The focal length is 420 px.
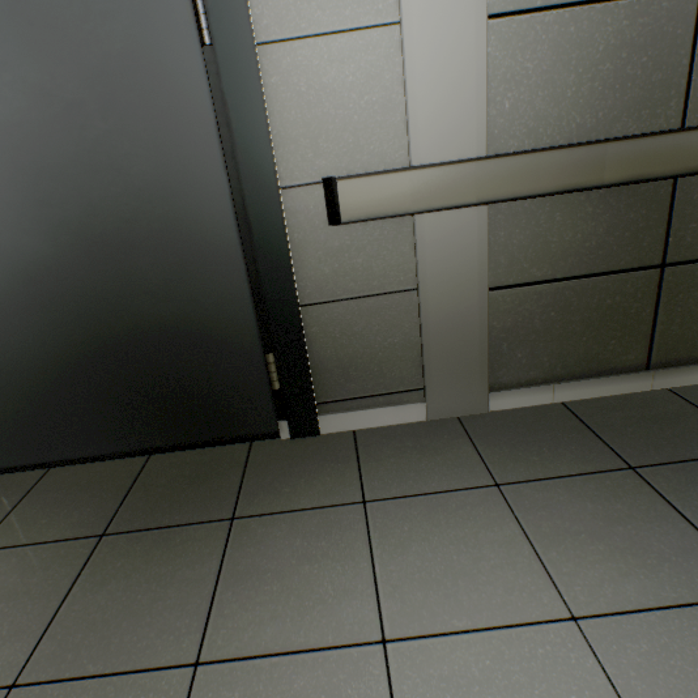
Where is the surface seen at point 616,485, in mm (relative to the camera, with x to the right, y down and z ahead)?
(943, 478, 1557)

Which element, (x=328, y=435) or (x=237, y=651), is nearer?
(x=237, y=651)

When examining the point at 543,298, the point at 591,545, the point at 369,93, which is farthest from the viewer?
the point at 543,298

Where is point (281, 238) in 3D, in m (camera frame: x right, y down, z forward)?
(-0.27, -0.45, 1.65)

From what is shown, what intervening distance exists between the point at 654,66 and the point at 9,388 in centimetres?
295

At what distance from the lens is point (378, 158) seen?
1.59m

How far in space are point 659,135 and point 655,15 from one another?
407 millimetres

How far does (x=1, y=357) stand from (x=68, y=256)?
1.91 ft

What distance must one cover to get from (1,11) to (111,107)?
0.43m

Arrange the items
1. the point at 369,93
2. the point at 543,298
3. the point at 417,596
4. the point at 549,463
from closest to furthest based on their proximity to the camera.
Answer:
the point at 417,596 < the point at 369,93 < the point at 549,463 < the point at 543,298

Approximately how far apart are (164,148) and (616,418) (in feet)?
7.14

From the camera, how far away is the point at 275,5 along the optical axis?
137 cm

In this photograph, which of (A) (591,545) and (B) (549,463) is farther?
(B) (549,463)

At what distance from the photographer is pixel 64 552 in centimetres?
153

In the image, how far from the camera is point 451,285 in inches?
70.5

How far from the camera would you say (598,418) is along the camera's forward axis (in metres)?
1.92

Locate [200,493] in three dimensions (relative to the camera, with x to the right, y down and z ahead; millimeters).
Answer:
(-620, 595, 1747)

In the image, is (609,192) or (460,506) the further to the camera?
(609,192)

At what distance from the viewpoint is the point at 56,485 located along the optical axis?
6.22ft

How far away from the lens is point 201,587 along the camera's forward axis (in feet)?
4.42

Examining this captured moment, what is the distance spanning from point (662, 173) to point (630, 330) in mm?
679

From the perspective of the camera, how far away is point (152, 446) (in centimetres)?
200

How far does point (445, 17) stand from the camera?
1406 mm
